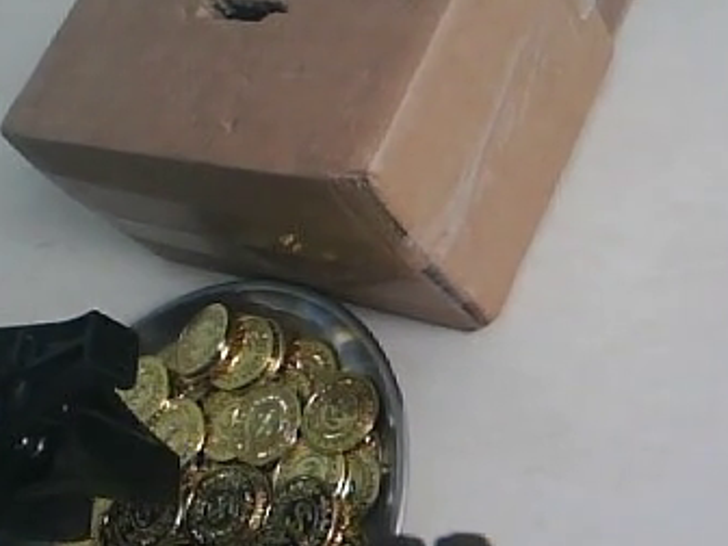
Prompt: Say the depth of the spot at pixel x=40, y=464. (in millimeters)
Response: 338

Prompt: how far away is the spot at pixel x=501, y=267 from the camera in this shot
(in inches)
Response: 15.8

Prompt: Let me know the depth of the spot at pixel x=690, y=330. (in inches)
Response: 14.4

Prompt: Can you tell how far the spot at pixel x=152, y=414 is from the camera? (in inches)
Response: 18.1

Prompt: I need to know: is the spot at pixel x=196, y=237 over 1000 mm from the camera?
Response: no

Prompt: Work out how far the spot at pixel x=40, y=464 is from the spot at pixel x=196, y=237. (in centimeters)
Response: 14.0

